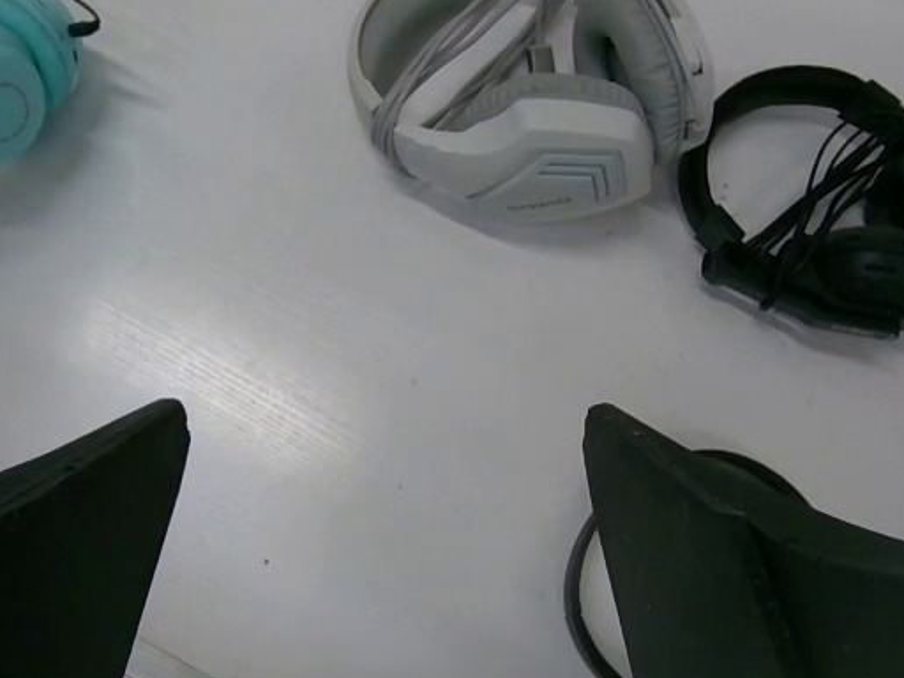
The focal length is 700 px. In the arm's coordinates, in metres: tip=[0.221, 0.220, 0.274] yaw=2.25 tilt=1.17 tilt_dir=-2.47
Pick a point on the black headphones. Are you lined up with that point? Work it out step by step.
Black headphones: at (881, 279)
Spot straight below the gripper: (399, 497)
Gap right in the image: about 0.265 m
Gap up in the image: about 0.114 m
Image right, in the arm's axes = (cos(yaw), sin(yaw)) = (cos(2.25), sin(2.25)) = (-0.628, 0.778)
Image up, in the arm's axes = (-sin(yaw), cos(yaw)) = (-0.778, -0.628)
Move = gap right * image right + gap up * image up = 0.265 * (-0.628, 0.778) + 0.114 * (-0.778, -0.628) = (-0.255, 0.135) m
New position = tip + move = (0.221, 0.220) + (-0.255, 0.135) = (-0.034, 0.355) m
Length of the move = sqrt((-0.255)^2 + 0.135^2) = 0.289 m
Lined up (within 0.02 m)? 0.289 >= 0.02, so no
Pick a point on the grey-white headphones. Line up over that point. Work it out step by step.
Grey-white headphones: at (541, 147)
Spot straight below the gripper: (399, 497)
Gap right in the image: about 0.075 m
Gap up in the image: about 0.176 m
Image right, in the arm's axes = (cos(yaw), sin(yaw)) = (cos(2.25), sin(2.25)) = (-0.628, 0.778)
Image up, in the arm's axes = (-sin(yaw), cos(yaw)) = (-0.778, -0.628)
Move = gap right * image right + gap up * image up = 0.075 * (-0.628, 0.778) + 0.176 * (-0.778, -0.628) = (-0.184, -0.052) m
New position = tip + move = (0.221, 0.220) + (-0.184, -0.052) = (0.037, 0.168) m
Length of the move = sqrt((-0.184)^2 + (-0.052)^2) = 0.191 m
Lined up already (within 0.02 m)? 0.191 >= 0.02, so no
